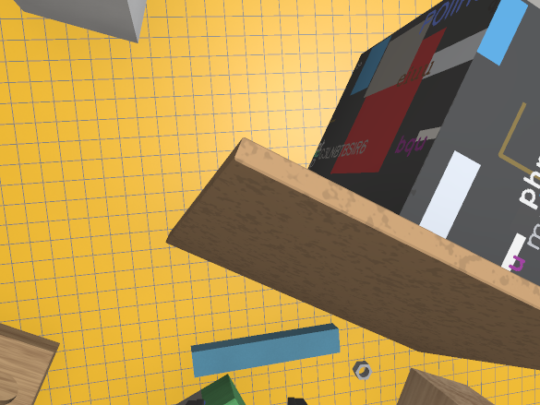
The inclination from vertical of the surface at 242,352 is 90°.
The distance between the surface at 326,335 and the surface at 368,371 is 0.040 m.
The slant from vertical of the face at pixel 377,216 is 72°.
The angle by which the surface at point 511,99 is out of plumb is 90°.
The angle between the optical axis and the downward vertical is 14°.
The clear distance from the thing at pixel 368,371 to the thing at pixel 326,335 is 0.018 m.
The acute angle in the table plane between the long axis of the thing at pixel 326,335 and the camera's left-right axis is 5°.
